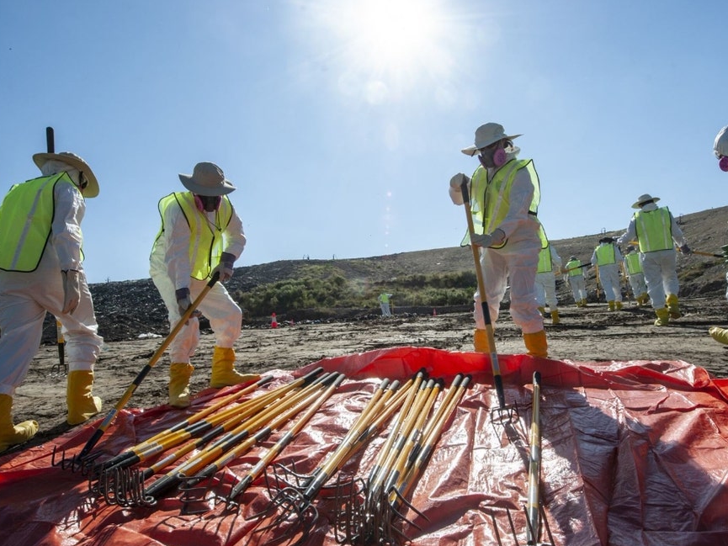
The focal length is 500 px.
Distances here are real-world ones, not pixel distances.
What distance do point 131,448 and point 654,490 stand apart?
2576 mm

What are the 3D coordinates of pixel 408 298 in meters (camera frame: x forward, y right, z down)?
(20.74, 1.89, 1.06)

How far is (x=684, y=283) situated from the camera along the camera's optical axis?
49.4 ft

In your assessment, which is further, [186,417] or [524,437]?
[186,417]

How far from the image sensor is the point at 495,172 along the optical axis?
14.6 ft

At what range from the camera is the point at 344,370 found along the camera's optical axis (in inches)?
170

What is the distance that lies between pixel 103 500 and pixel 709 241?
73.6 ft

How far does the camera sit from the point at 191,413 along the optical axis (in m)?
3.80

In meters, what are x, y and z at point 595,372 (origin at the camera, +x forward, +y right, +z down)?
(3.37, 1.60, 0.69)

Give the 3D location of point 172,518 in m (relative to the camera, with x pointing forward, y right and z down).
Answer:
(2.13, -0.80, 1.03)

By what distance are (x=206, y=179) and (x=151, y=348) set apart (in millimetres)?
7151

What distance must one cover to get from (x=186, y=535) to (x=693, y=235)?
82.5 ft

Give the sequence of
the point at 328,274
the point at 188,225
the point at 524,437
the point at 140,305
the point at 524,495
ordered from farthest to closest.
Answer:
the point at 328,274, the point at 140,305, the point at 188,225, the point at 524,437, the point at 524,495

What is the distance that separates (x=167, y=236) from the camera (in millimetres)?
4307

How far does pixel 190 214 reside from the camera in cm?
436

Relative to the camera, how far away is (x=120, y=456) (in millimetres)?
2580

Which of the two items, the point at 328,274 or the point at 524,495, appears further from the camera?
the point at 328,274

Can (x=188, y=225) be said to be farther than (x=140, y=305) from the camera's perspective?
No

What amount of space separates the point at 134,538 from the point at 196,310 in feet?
8.49

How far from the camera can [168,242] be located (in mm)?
4275

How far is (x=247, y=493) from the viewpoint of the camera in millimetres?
2300

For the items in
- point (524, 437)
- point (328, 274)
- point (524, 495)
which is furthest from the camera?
point (328, 274)

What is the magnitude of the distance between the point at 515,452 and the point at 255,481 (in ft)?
4.28
